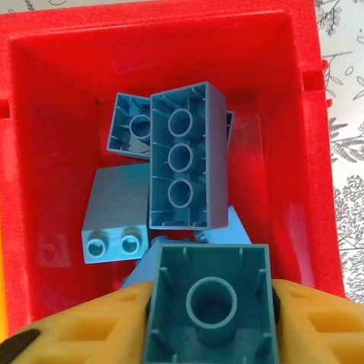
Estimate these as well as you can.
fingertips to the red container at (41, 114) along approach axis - 5.0cm
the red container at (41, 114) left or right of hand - Left
